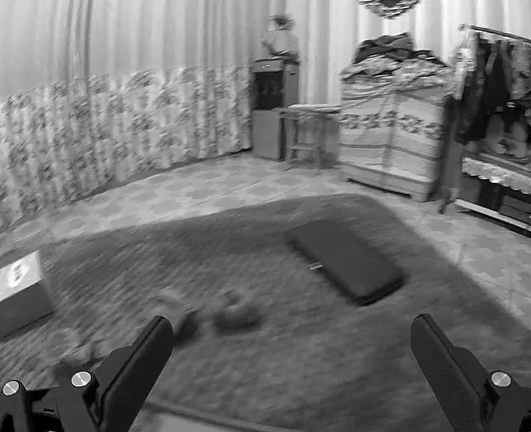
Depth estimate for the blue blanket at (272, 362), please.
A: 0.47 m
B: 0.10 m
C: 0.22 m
C: 0.22 m
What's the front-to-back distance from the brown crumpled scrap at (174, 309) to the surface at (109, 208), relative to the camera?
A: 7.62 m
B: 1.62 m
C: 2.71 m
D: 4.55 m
B: 1.62 m
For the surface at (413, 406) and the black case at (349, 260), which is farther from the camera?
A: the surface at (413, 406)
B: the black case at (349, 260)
B: the black case at (349, 260)
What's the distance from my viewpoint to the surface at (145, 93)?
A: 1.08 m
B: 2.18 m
B: 2.18 m
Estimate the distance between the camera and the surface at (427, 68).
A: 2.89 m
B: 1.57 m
B: 1.57 m
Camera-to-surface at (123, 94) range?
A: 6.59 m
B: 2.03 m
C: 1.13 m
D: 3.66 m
B: 2.03 m
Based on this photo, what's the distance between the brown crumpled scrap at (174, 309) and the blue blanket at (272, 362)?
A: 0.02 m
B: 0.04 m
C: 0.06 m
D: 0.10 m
D: 0.10 m
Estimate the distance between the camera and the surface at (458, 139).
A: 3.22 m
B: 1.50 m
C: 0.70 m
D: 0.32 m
B: 1.50 m
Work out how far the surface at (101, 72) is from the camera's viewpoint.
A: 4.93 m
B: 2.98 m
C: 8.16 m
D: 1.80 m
D: 1.80 m
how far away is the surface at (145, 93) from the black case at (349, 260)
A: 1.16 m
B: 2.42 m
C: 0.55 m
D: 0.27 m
B: 2.42 m
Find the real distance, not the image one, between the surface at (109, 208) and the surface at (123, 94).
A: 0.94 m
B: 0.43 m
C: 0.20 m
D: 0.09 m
A: 0.94 m
